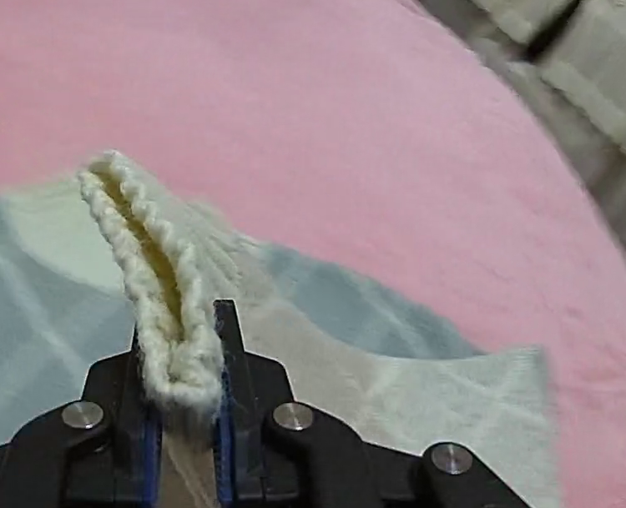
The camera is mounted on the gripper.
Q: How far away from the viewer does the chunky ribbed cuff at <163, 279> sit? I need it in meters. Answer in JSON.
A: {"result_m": 0.112}
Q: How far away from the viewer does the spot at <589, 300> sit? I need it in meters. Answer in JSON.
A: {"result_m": 0.503}
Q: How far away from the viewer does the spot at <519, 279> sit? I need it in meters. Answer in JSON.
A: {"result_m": 0.472}
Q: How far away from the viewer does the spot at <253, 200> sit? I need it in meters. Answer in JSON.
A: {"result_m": 0.404}
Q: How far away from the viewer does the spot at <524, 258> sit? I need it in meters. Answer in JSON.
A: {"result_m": 0.501}
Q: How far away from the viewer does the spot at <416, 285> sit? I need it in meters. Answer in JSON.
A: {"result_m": 0.409}
